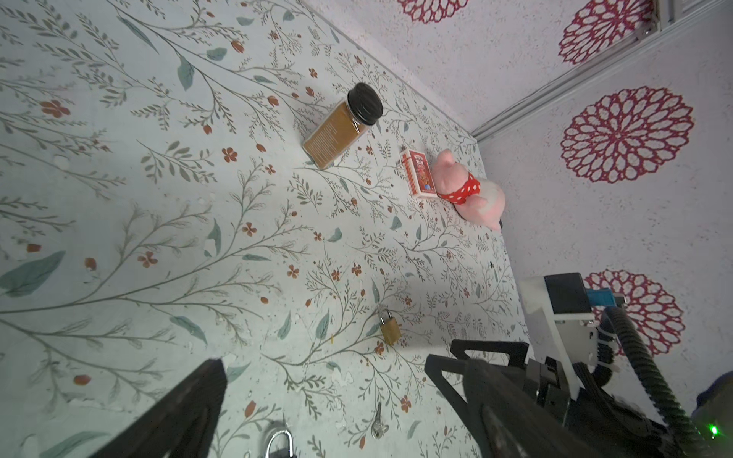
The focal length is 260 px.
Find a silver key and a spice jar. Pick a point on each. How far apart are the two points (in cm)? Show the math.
Silver key: at (380, 428), depth: about 29.2 cm
Spice jar: at (355, 115), depth: about 27.9 cm
Offset in the image plane: about 33.0 cm
Depth offset = 29.2 - 27.9 = 1.3 cm
Total distance = sqrt(offset in the image plane^2 + depth offset^2) = sqrt(33.0^2 + 1.3^2) = 33.0 cm
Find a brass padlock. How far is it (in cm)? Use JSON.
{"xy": [390, 329], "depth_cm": 33.1}
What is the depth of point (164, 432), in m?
0.07
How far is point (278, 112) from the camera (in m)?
0.34
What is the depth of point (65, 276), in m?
0.17
